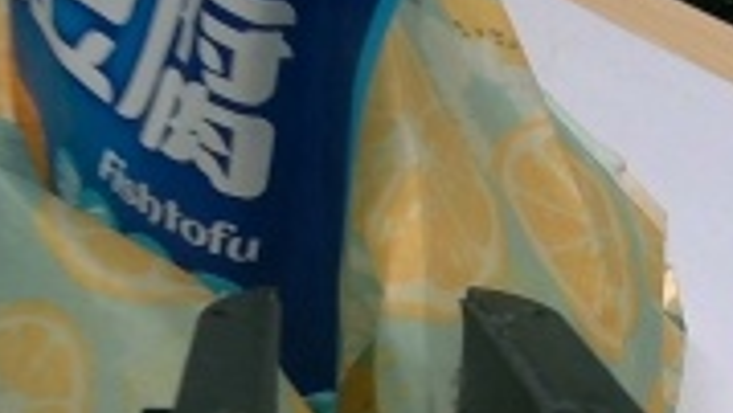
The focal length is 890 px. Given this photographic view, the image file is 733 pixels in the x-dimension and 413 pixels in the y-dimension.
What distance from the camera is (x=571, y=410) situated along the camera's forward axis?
78mm

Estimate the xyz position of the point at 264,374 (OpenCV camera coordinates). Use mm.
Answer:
(-10, 16, 83)

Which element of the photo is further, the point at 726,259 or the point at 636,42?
the point at 636,42

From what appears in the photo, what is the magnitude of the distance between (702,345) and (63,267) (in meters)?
0.225

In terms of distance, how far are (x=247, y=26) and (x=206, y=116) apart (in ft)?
0.057

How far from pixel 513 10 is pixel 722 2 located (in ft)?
4.397

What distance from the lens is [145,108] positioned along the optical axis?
15.1 centimetres

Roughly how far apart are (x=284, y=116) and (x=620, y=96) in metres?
0.314

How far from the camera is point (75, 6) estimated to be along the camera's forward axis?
6.01 inches

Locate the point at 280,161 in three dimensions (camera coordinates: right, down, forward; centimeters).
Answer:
(-1.4, -0.7, 14.4)

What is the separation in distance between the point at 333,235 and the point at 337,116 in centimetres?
2.0

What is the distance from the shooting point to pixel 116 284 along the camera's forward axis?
15.9 centimetres

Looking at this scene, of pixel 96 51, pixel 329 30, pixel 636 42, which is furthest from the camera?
pixel 636 42

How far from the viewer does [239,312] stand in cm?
9.6

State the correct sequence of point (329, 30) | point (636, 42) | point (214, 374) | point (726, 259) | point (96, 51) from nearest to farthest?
point (214, 374), point (329, 30), point (96, 51), point (726, 259), point (636, 42)

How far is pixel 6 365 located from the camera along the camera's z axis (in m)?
0.167

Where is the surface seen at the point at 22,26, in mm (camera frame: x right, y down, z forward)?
(-65, -34, 167)

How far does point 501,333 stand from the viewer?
94 mm

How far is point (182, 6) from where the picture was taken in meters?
0.140

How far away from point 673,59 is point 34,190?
362 millimetres

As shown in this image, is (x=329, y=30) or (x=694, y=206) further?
(x=694, y=206)

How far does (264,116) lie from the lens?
0.462ft
